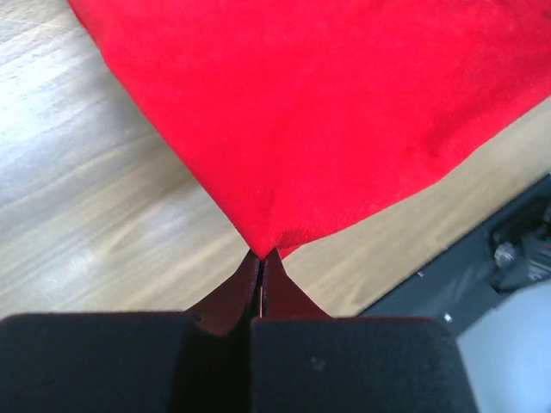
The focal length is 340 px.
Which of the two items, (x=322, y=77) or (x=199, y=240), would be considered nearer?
(x=322, y=77)

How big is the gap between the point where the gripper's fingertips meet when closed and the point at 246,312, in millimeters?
72

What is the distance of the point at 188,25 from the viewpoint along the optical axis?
0.591ft

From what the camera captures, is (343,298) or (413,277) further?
(413,277)

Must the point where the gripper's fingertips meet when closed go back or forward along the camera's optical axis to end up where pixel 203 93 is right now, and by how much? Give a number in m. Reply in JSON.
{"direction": "forward", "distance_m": 0.039}

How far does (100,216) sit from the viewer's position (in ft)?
0.69

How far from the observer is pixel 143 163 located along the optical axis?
0.21m

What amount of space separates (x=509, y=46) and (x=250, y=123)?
0.18 meters

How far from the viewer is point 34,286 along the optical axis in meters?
0.21

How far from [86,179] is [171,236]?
63mm

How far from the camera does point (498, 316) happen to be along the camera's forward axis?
424 mm

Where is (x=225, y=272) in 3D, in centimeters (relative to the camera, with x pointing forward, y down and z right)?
(25.6, 4.7, -4.0)

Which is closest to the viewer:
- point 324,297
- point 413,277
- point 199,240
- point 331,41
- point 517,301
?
point 331,41

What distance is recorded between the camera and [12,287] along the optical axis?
0.20 meters

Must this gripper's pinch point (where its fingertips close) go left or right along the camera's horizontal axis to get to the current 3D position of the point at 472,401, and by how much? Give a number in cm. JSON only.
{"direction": "right", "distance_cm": 2.3}

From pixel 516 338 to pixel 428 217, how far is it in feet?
0.93

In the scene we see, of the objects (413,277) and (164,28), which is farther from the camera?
(413,277)

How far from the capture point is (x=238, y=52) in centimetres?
19.1

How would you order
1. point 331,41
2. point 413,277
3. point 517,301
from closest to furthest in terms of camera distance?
1. point 331,41
2. point 413,277
3. point 517,301

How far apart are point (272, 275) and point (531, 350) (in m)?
0.56

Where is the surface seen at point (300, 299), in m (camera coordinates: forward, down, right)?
(0.086, 0.023, 0.006)

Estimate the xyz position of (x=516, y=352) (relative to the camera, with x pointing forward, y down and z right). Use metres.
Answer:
(0.469, 0.200, 0.336)

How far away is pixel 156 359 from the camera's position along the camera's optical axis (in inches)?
1.23

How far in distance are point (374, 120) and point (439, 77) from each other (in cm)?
5.3

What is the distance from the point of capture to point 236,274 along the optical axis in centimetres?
10.8

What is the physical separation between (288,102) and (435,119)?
3.94 inches

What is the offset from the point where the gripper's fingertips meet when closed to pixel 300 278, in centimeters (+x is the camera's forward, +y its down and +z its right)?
(13.6, 3.9, 2.5)
